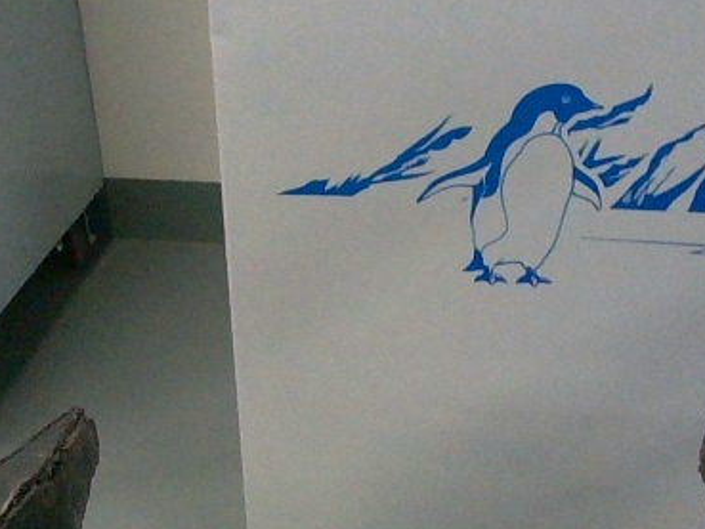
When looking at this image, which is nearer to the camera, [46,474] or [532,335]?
[46,474]

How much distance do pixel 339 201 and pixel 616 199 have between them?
0.156 metres

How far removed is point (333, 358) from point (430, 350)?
64 millimetres

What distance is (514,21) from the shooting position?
38.8 cm

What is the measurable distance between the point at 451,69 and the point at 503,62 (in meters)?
0.027

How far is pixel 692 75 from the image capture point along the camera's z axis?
0.394m

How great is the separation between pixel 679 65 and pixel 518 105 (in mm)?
81

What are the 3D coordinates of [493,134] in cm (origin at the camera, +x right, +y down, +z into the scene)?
(7.6, -7.0, 41.7)

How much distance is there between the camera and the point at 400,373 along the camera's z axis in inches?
19.81

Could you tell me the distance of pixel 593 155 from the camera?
418 mm

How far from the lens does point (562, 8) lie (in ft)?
1.258

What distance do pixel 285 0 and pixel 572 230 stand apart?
0.667 feet

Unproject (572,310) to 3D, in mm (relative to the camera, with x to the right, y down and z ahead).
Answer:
(133, 28, 467)

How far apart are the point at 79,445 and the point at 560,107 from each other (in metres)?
0.361

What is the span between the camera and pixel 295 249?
46.4cm

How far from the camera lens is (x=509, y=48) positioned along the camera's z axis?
0.395 meters

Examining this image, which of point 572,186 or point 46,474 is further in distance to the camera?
point 572,186

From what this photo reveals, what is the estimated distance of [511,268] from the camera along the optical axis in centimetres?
45.6

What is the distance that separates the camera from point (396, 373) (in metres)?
0.504

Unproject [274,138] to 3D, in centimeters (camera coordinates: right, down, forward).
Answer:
(-4.4, -7.1, 43.1)
